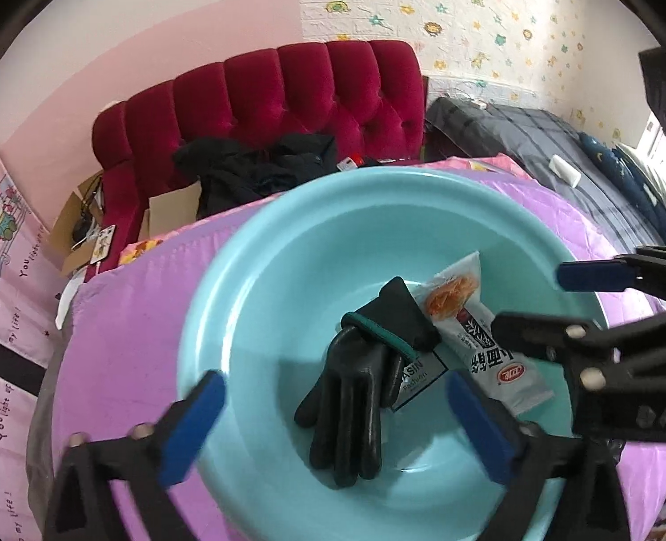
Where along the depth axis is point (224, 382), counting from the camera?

10 centimeters

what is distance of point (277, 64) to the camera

71 centimeters

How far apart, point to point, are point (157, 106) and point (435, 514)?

110 centimeters

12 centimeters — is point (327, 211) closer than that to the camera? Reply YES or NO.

NO

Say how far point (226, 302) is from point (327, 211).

10 centimeters

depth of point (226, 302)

15 centimeters

